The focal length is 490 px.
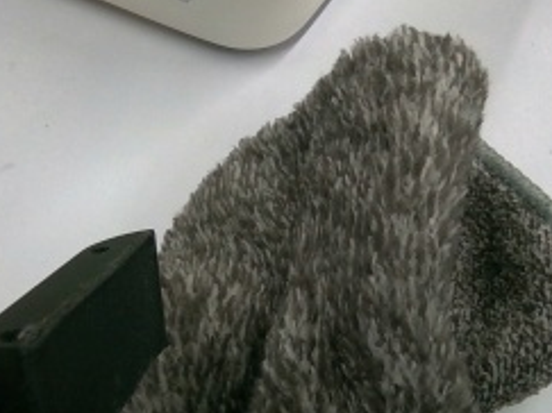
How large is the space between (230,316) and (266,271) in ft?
0.054

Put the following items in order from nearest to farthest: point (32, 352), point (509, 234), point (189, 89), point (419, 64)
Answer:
point (32, 352) < point (419, 64) < point (509, 234) < point (189, 89)

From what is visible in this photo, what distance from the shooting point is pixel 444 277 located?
0.298 feet

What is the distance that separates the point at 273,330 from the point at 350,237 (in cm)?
2.5

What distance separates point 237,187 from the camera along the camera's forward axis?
5.75 inches

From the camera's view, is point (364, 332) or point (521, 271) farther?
point (521, 271)

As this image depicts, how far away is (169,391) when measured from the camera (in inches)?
4.30

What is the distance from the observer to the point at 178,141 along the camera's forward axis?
200 mm

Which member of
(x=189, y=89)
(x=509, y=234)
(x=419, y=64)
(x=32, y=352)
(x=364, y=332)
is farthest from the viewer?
(x=189, y=89)

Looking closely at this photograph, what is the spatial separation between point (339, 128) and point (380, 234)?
0.117ft

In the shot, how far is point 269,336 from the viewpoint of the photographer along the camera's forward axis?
0.103 meters

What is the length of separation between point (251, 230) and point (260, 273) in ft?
0.044

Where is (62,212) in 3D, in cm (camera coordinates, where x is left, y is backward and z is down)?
(7.4, -18.3, 0.2)

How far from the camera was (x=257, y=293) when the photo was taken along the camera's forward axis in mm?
123

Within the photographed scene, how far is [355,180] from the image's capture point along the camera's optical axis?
105 mm

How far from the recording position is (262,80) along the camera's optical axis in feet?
0.720

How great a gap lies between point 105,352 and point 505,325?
99 mm

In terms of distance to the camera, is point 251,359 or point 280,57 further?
point 280,57

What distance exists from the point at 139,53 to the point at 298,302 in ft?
0.539

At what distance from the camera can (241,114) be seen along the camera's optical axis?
0.209 meters

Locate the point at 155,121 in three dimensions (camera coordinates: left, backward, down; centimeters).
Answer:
(4.7, -20.6, -3.4)

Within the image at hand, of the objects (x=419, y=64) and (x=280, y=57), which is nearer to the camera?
(x=419, y=64)

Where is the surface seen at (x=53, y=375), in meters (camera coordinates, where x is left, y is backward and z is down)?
(0.028, -0.067, 0.022)
